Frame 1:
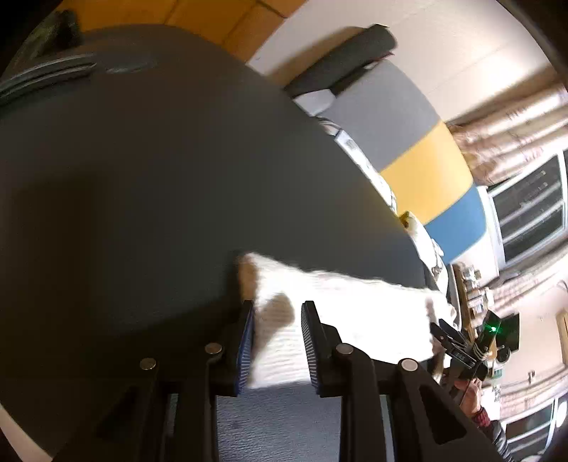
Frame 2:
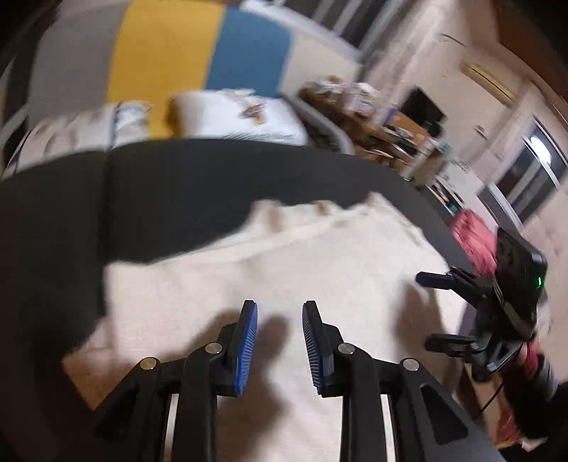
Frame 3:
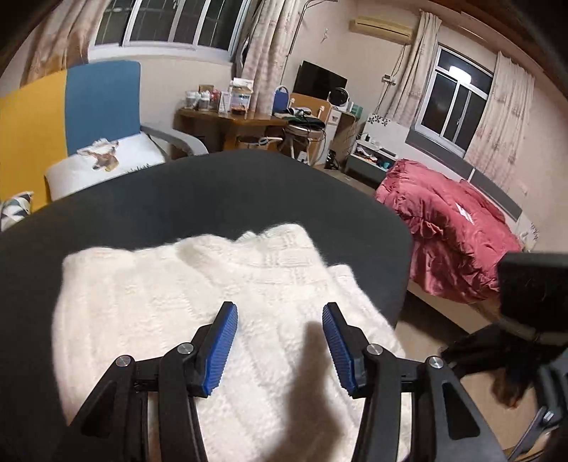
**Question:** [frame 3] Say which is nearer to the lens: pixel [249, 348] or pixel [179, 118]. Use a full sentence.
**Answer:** Measured from the camera, the closer of pixel [249, 348] and pixel [179, 118] is pixel [249, 348].

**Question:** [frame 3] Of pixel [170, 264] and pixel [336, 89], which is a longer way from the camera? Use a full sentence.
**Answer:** In terms of distance to the camera, between pixel [170, 264] and pixel [336, 89] the larger belongs to pixel [336, 89].

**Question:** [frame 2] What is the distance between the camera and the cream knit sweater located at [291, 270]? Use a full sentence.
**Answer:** Measured from the camera, the cream knit sweater located at [291, 270] is 7.3 inches away.

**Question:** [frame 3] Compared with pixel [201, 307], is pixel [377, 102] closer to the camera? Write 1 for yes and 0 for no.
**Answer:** 0

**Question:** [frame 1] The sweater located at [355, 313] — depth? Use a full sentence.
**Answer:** In camera coordinates, the sweater located at [355, 313] has a depth of 7.2 inches.

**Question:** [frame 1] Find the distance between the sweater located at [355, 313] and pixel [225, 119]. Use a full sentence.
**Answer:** The vector from the sweater located at [355, 313] to pixel [225, 119] has a length of 9.0 inches.

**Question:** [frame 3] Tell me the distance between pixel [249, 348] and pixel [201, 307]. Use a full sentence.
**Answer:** Measured point to point, pixel [249, 348] and pixel [201, 307] are 1.6 inches apart.

